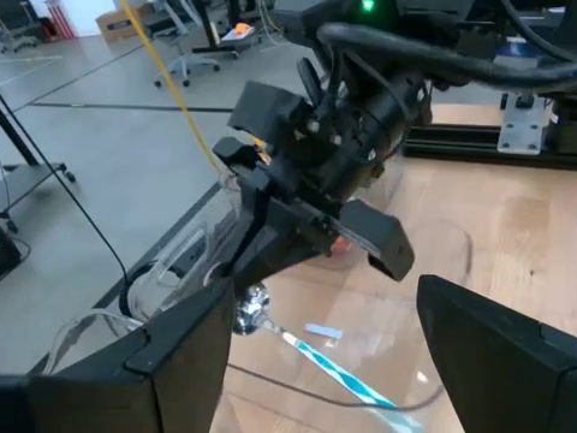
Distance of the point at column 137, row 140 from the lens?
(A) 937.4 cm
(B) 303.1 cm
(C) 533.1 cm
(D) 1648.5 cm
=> B
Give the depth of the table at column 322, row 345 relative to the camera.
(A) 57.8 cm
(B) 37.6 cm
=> B
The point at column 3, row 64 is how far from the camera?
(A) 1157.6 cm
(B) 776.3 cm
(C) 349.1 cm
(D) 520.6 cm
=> D
